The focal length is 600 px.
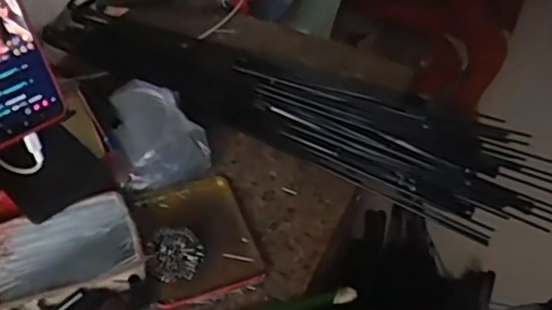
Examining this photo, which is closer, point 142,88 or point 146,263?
point 146,263

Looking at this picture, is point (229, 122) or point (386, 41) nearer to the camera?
point (229, 122)

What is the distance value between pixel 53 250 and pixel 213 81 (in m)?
0.25

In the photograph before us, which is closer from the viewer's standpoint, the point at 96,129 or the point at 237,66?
the point at 96,129

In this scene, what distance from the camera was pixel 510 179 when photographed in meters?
0.61

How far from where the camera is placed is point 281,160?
0.62 metres

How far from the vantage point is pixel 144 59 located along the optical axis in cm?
68.0

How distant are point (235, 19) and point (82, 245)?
1.271 ft

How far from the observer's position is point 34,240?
0.51 metres

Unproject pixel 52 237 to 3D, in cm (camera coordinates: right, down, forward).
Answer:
(-19.4, 7.2, 51.6)

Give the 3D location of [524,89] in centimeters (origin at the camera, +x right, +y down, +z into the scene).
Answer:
(57.3, -15.1, 142.1)

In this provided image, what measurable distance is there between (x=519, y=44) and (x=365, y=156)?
93.0cm

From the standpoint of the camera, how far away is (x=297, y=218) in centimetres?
57.7

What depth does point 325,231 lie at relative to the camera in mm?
568

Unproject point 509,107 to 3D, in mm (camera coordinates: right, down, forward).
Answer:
(548, -111, 1444)

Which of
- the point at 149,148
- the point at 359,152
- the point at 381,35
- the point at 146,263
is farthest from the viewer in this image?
the point at 381,35

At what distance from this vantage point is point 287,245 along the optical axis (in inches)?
21.92

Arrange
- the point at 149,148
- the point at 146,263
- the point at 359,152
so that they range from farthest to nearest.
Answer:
the point at 359,152, the point at 149,148, the point at 146,263

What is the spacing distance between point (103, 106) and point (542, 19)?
1114mm

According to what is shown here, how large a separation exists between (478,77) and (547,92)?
216mm

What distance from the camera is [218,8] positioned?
79.6cm

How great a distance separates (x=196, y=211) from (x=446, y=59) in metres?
1.15

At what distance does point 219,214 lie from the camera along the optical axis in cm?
57.0
